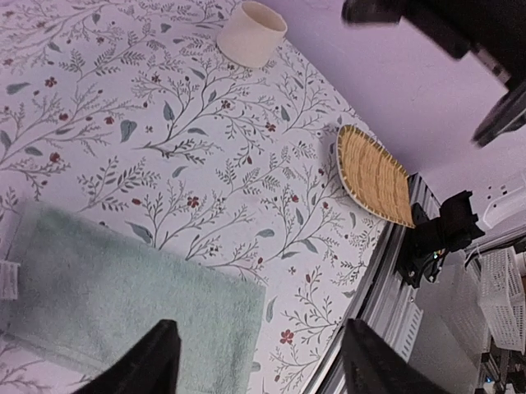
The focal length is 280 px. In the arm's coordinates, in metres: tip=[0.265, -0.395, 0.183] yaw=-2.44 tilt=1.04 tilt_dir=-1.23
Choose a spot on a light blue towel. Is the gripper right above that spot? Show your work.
Light blue towel: at (95, 287)
Spot straight below the gripper: (163, 327)
Gap right in the picture ≈ -0.066 m
Gap up in the picture ≈ 0.027 m
Picture right, in the arm's axes = (cos(yaw), sin(yaw)) = (cos(-2.44), sin(-2.44)) = (-0.764, -0.645)
Picture up, in the arm's axes = (-sin(yaw), cos(yaw)) = (0.645, -0.764)
Move = gap right × picture right + gap up × picture up = -0.066 × (-0.764, -0.645) + 0.027 × (0.645, -0.764) = (0.068, 0.022) m
Goal = tip + move = (0.265, -0.395) + (0.068, 0.022) = (0.333, -0.373) m
Length of the move = √(0.068² + 0.022²) = 0.071 m
Lined up (within 0.02 m)? 0.071 ≥ 0.02, so no
